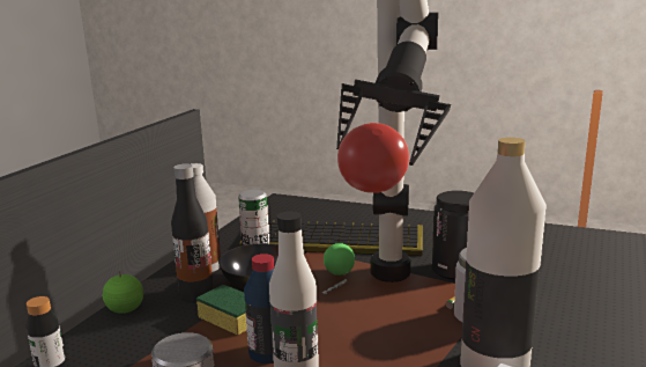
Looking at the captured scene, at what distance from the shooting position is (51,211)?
46.71 inches

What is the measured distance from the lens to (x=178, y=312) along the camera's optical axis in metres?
1.03

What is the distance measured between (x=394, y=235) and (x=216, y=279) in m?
0.33

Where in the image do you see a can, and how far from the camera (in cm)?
[183,359], 83.1 cm

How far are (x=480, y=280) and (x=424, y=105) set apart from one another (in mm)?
230

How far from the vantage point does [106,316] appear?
101.5 cm

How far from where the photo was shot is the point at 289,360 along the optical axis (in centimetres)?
81.4

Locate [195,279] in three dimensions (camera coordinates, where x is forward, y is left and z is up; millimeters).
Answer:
(1044, 212, -160)

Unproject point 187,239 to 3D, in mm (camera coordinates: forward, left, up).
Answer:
(1021, 220, -90)

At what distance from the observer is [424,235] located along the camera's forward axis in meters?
1.32

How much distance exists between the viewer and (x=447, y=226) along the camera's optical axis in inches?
43.04

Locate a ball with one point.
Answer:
(339, 259)

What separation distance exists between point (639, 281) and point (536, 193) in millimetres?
451

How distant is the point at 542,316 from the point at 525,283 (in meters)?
0.24

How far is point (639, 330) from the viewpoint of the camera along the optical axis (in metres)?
0.96

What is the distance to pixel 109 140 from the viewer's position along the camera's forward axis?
1.33 metres

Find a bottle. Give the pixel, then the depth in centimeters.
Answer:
(45,338), 83.6 centimeters

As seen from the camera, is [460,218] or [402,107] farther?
[460,218]

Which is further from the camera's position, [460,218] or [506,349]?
[460,218]
